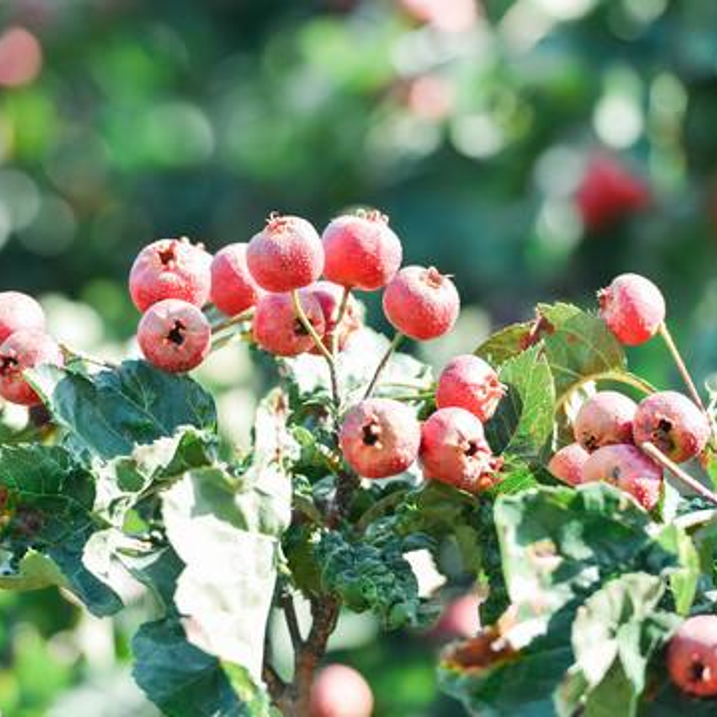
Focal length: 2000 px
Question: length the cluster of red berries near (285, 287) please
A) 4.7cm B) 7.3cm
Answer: B

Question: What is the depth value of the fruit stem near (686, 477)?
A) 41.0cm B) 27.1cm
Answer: A

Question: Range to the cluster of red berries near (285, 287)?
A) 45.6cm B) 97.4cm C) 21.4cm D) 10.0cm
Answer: A

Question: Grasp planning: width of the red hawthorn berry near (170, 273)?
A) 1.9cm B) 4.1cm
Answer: A

